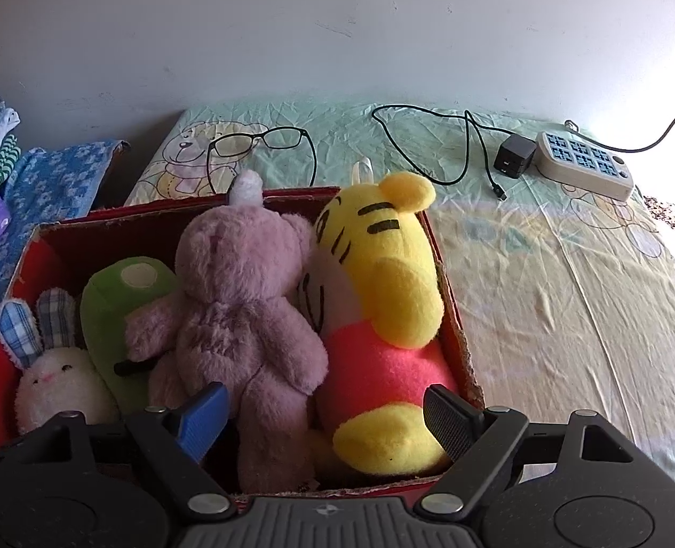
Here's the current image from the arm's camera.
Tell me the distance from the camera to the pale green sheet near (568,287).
38.7 cm.
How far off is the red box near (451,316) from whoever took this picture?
20.6 cm.
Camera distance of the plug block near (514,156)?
48.6 cm.
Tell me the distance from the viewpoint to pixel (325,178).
48.7 cm.
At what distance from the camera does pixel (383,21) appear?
51.9 cm.
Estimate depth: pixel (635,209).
48.4 cm.
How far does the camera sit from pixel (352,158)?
51.9 cm.
